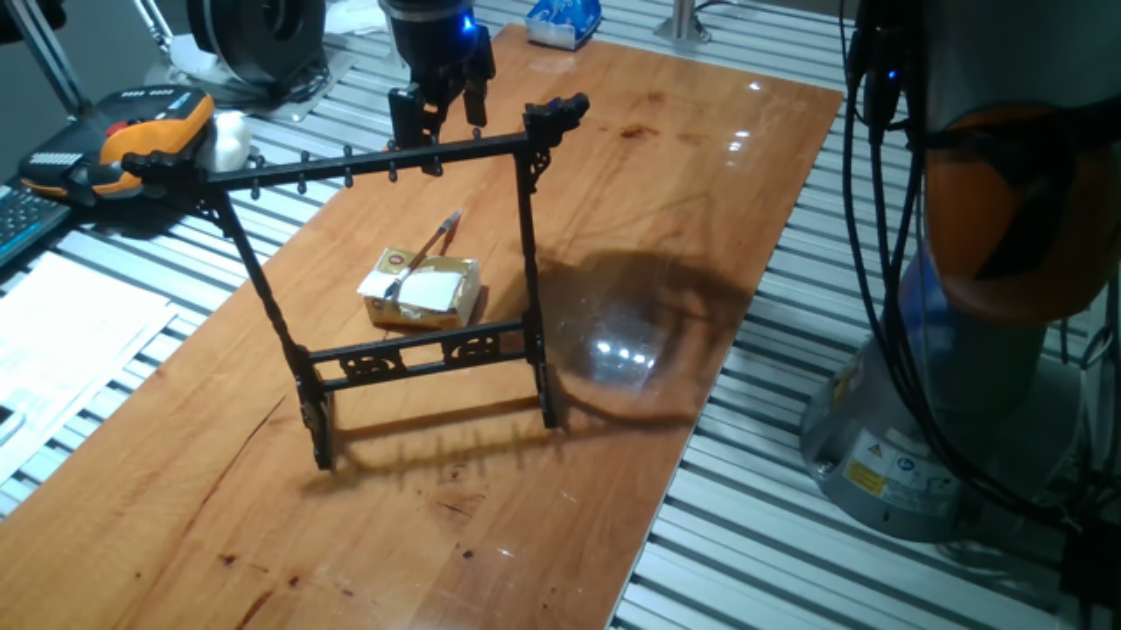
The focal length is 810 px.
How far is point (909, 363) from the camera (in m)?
0.67
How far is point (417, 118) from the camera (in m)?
0.74
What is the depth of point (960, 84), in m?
0.48
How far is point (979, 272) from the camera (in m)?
0.50
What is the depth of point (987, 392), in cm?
64.6
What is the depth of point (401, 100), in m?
0.73
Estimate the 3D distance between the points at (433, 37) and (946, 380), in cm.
52.0
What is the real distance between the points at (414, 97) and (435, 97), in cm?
3.7
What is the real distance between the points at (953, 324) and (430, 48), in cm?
48.2
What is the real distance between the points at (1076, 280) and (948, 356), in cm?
18.3
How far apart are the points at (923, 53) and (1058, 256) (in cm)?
14.6
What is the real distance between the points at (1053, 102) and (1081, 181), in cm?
4.8
